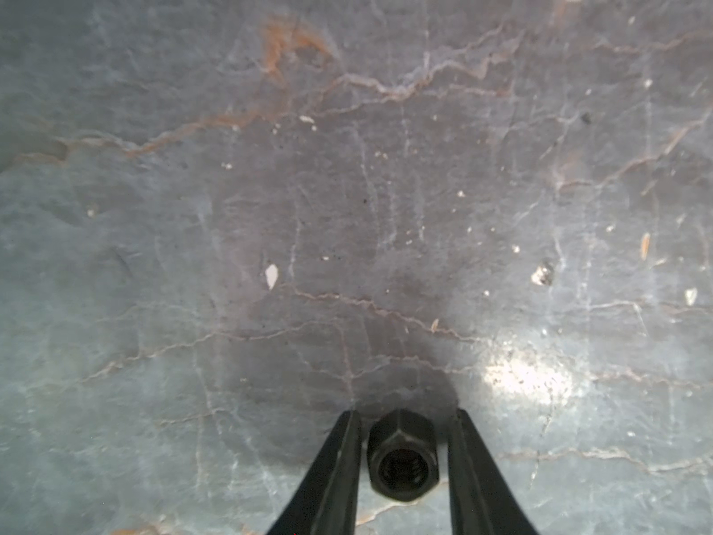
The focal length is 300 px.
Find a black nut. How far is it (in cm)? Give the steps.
Location: (403, 442)
Edges: (367, 458), (437, 452)
Size in pixels = √((437 - 367)² + (458 - 452)²) = 70 px
Real size ≈ 2.1 cm
Distance from the camera = focal length × real size / size in pixels = 300 × 2.1 / 70 = 9.0 cm
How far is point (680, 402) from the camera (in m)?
0.096
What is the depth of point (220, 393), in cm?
9.5
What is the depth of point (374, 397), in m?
0.096
